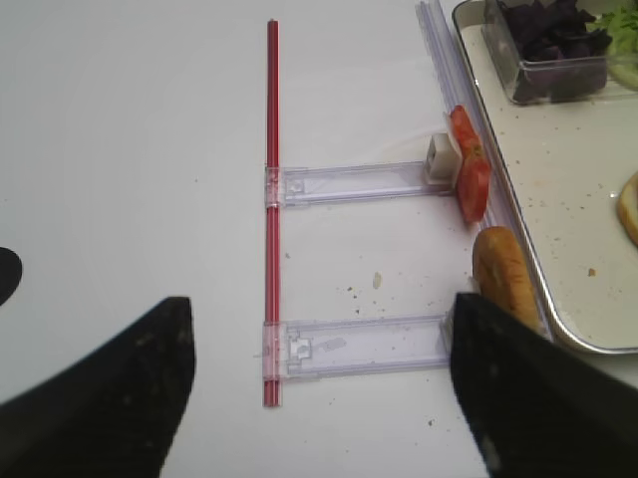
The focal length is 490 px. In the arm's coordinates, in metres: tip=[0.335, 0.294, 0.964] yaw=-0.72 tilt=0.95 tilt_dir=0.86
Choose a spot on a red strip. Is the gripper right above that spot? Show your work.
Red strip: pixel (271, 385)
Where the gripper would land: (324, 451)
Offset right in the picture ≈ -0.034 m
Offset up in the picture ≈ 0.039 m
Picture right, in the arm's axes = (cos(yaw), sin(yaw)) = (cos(-0.72), sin(-0.72)) = (0.752, -0.659)
Picture up, in the arm's axes = (-sin(yaw), cos(yaw)) = (0.659, 0.752)
Move = offset right · picture right + offset up · picture up = -0.034 · (0.752, -0.659) + 0.039 · (0.659, 0.752) = (0.000, 0.052) m
Goal = tip + move = (0.335, 0.294) + (0.000, 0.052) = (0.335, 0.346) m
Length of the move = √(0.000² + 0.052²) = 0.052 m
Lined up (within 0.02 m)? 0.052 ≥ 0.02, so no
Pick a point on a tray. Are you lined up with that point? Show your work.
Tray: pixel (565, 164)
Where the gripper would land: (324, 451)
Offset right in the picture ≈ 0.200 m
Offset up in the picture ≈ 0.212 m
Picture right, in the arm's axes = (cos(yaw), sin(yaw)) = (cos(-0.72), sin(-0.72)) = (0.752, -0.659)
Picture up, in the arm's axes = (-sin(yaw), cos(yaw)) = (0.659, 0.752)
Move = offset right · picture right + offset up · picture up = 0.200 · (0.752, -0.659) + 0.212 · (0.659, 0.752) = (0.290, 0.028) m
Goal = tip + move = (0.335, 0.294) + (0.290, 0.028) = (0.625, 0.322) m
Length of the move = √(0.290² + 0.028²) = 0.291 m
Lined up (within 0.02 m)? 0.291 ≥ 0.02, so no
